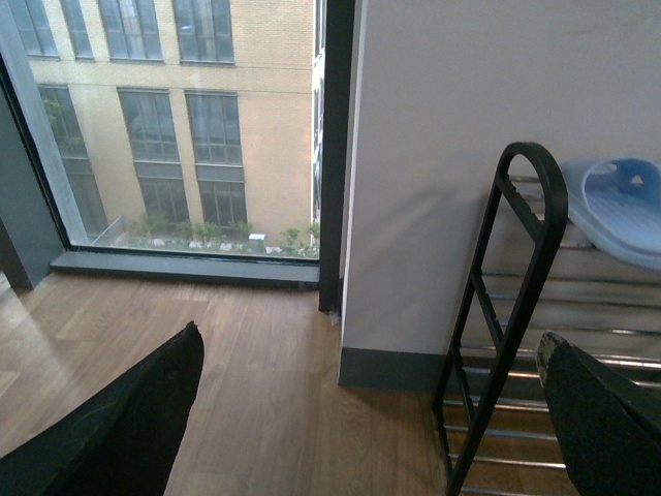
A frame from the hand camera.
(1) The gripper must shift which way to line up with the whole shoe rack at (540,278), left or right? Tell me briefly.
Solution: Looks like right.
(2) Left or right of the gripper: the pale blue slide? Tell me briefly.
Solution: Right for the pale blue slide.
(3) Find the distance between the whole shoe rack and the camera. I need it in cm. Tell me briefly.
Solution: It's 39.6 centimetres away.
